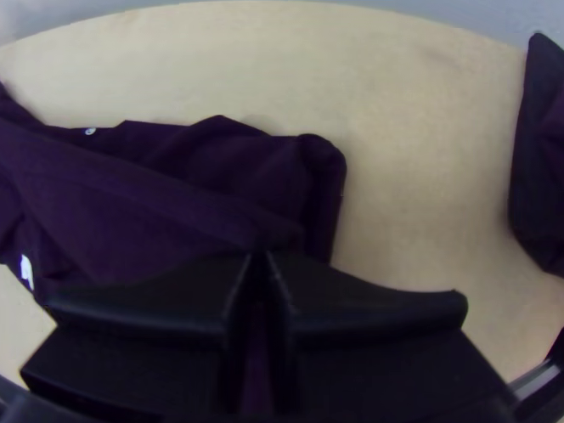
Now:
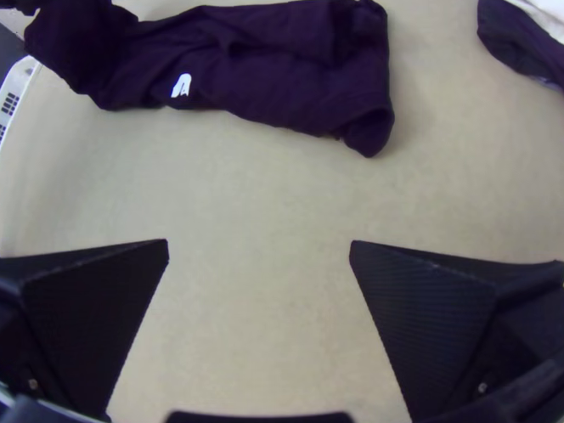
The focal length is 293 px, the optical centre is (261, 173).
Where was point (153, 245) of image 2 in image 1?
on the gripper
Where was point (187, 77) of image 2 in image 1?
[27, 263]
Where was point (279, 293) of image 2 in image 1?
out of view
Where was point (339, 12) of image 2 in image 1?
[211, 249]
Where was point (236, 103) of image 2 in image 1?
hidden
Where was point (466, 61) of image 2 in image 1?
[471, 266]
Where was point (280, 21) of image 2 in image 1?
[110, 230]
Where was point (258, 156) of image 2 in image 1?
hidden
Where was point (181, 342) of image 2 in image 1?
out of view
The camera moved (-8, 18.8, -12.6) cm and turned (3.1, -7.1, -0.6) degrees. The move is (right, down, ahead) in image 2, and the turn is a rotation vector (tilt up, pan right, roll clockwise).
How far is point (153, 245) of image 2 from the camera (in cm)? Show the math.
In image 1: it moves with the camera, so can't triangulate
Estimated depth ~ 9.2 cm
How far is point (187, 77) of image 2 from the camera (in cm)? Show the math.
In image 1: (27, 263)
Lens distortion: too large to triangulate
Estimated depth ~ 31.3 cm
